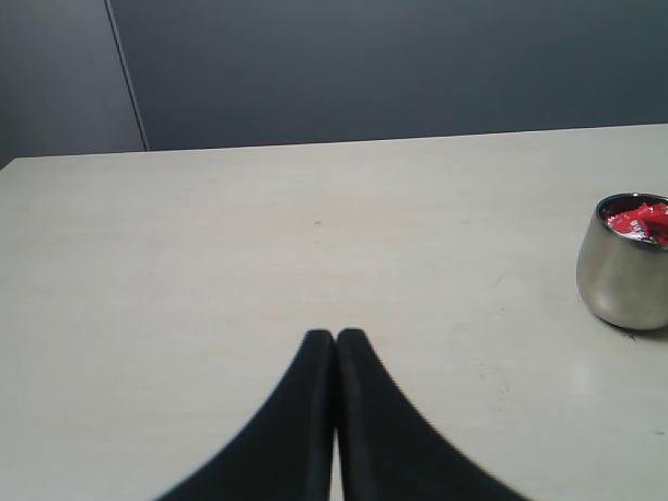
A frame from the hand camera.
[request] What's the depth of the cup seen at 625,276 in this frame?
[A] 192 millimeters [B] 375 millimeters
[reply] B
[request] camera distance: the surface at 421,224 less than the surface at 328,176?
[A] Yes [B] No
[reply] A
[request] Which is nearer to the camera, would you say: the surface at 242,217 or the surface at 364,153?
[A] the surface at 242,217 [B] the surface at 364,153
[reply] A
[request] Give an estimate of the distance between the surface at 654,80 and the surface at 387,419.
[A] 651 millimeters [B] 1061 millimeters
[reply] B
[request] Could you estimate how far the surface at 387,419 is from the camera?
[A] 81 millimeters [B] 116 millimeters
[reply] A
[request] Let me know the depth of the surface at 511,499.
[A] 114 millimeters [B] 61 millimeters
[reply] B
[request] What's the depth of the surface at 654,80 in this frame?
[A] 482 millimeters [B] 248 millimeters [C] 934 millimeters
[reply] C
